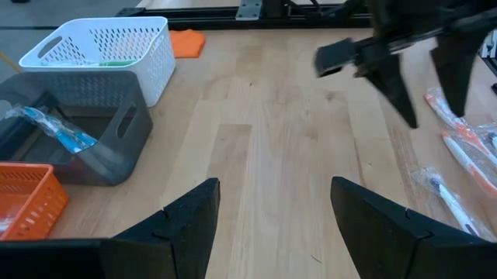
Check whether the toothbrush at (x=458, y=152) lies right of the TCP. Answer: Yes
How much space is there between your fingertips and the grey bin at (x=94, y=99)? Answer: 386 mm
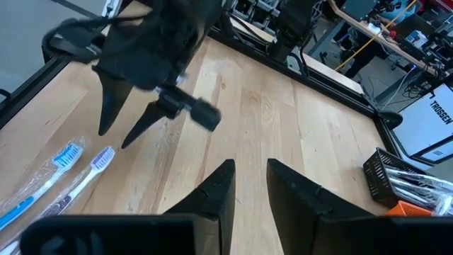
Check whether the toothbrush at (x=65, y=160) lies right of the TCP. Answer: No
How much space is there between your fingertips and the orange bin at (x=405, y=209)? Answer: 434 mm
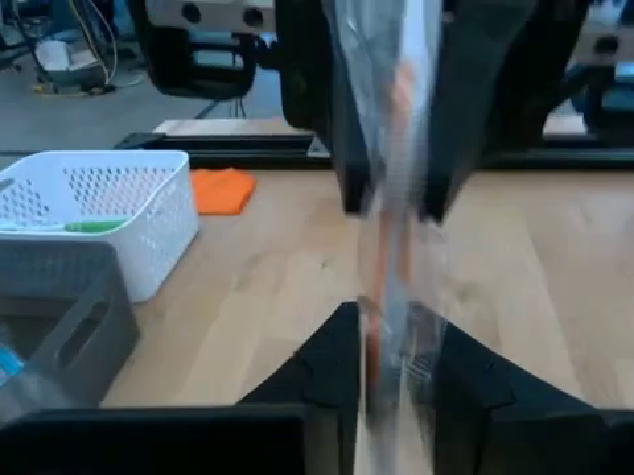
Check whether the grey bin at (x=40, y=290) lies right of the TCP. Answer: No
